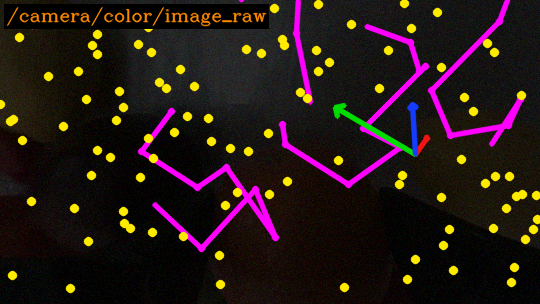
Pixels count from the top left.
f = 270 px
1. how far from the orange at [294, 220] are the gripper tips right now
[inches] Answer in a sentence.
The gap from the gripper tips to the orange at [294, 220] is around 1.2 inches.
